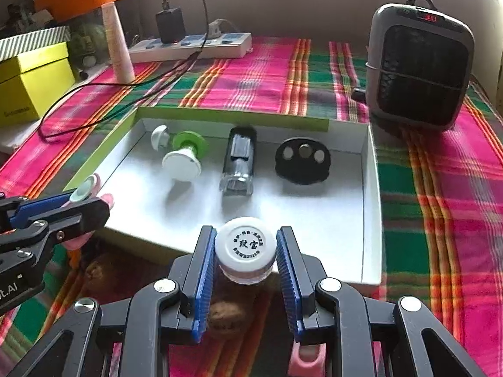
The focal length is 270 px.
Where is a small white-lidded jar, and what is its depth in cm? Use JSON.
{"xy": [246, 250], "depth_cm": 10.8}
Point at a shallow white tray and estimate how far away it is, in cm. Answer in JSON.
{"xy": [370, 215], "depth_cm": 17.3}
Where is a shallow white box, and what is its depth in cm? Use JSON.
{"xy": [370, 180], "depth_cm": 18.8}
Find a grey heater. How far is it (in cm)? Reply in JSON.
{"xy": [418, 66], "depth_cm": 21.3}
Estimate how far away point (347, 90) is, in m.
0.334
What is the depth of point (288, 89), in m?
0.334
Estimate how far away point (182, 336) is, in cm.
6.5
